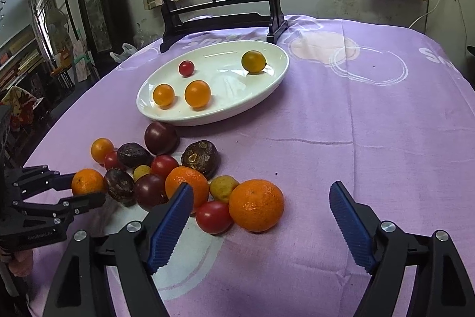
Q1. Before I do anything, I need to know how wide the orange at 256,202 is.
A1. 1.7in

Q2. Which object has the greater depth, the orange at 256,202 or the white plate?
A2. The white plate

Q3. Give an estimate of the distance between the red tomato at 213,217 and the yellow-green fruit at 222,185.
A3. 1.2in

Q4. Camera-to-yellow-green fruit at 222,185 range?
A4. 6.9in

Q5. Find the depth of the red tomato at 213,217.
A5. 6.0in

